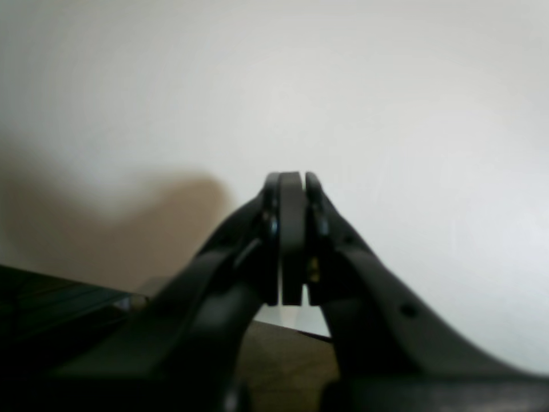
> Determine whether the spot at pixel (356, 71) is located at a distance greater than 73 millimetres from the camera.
yes
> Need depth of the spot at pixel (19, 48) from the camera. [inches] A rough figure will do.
9 inches
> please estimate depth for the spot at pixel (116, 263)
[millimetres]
191 millimetres
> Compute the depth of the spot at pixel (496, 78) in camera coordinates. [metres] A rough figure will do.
0.15 metres
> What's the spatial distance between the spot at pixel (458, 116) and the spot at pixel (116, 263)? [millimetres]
206 millimetres
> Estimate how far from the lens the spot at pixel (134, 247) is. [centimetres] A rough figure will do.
19 centimetres
